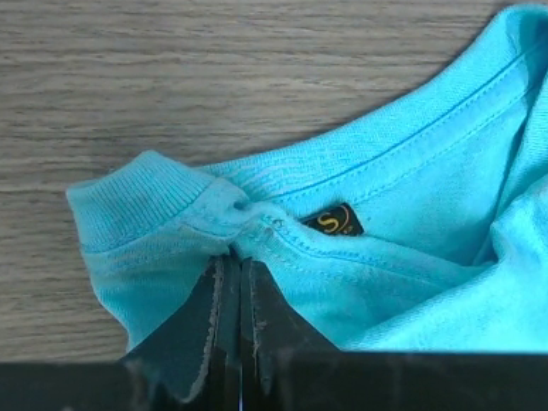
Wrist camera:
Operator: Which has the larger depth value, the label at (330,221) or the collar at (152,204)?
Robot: The label
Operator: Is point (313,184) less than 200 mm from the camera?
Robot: Yes
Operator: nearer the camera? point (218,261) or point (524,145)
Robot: Point (218,261)
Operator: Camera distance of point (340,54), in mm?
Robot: 159 mm
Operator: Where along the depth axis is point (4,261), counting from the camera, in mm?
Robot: 138 mm
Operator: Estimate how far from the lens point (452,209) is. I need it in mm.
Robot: 171 mm
